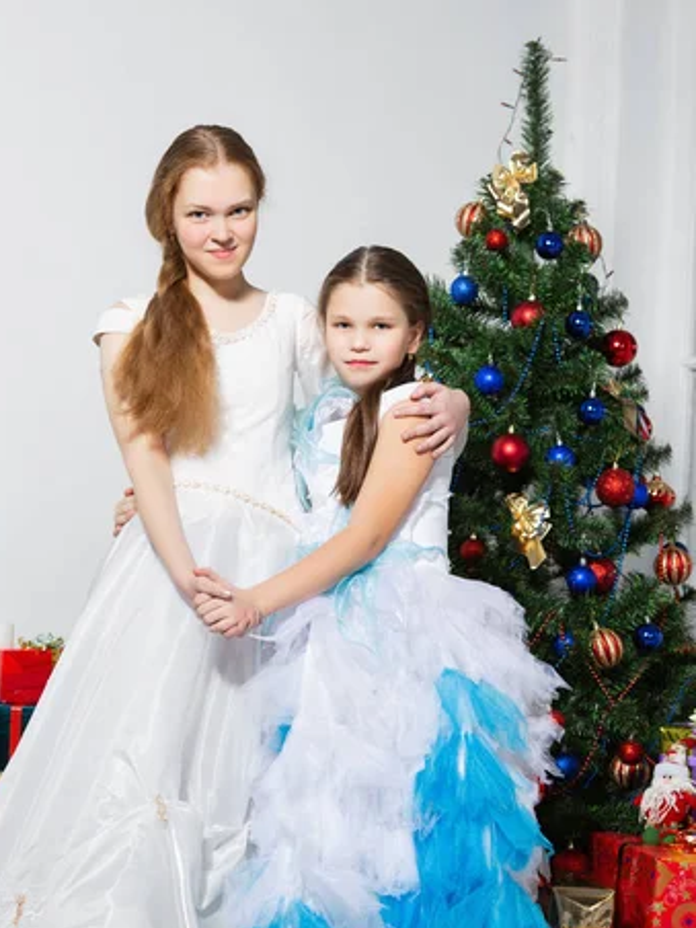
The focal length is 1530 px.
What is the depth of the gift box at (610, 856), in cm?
243.9
